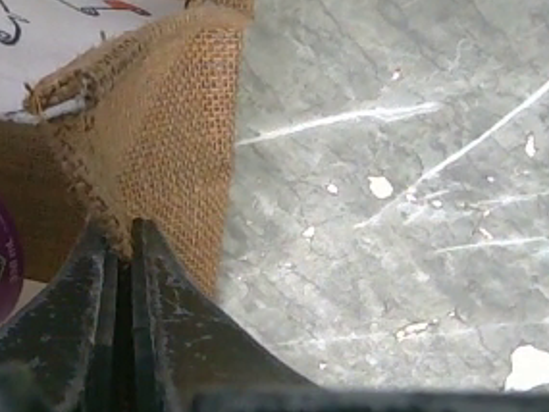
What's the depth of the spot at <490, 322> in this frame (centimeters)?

Close to 27.1 cm.

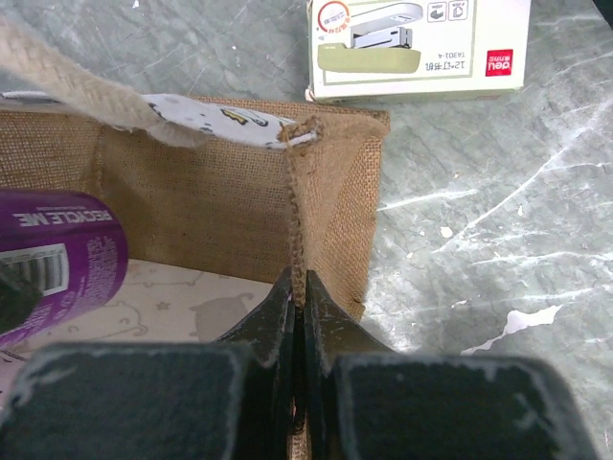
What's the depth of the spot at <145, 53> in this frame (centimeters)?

Close to 26.9 cm.

